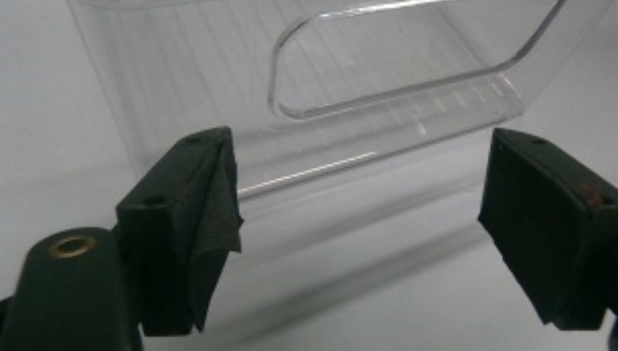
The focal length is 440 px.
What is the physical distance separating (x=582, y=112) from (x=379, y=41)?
97 mm

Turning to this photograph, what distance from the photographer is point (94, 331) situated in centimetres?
5.8

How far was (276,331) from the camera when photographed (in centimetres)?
12.7

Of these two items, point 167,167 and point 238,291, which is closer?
point 167,167

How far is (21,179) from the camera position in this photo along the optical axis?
0.141 metres

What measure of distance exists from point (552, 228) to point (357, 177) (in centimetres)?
8.2

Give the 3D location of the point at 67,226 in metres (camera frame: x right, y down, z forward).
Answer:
(-0.071, 0.015, 0.135)

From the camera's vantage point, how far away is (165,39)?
89 millimetres

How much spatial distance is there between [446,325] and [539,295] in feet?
0.176

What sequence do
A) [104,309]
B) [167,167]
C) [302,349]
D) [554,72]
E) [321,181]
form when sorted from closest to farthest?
[104,309]
[167,167]
[302,349]
[321,181]
[554,72]

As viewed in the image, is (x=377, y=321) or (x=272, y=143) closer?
(x=377, y=321)

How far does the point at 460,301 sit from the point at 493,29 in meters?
0.141

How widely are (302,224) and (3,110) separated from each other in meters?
0.106

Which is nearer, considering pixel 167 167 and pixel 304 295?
pixel 167 167

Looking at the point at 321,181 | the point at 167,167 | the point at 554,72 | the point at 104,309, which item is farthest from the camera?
the point at 554,72

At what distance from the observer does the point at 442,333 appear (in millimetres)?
132

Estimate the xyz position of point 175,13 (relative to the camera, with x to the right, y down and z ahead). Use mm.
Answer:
(-24, -30, 84)

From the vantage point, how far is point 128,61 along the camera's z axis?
9.1 centimetres

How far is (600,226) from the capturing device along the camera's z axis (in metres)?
0.072

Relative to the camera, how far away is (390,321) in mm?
132

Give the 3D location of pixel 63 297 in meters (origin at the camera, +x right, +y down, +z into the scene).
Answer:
(-0.034, 0.017, 0.064)

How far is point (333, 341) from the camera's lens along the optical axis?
0.127 metres

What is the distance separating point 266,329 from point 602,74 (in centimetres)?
20.1
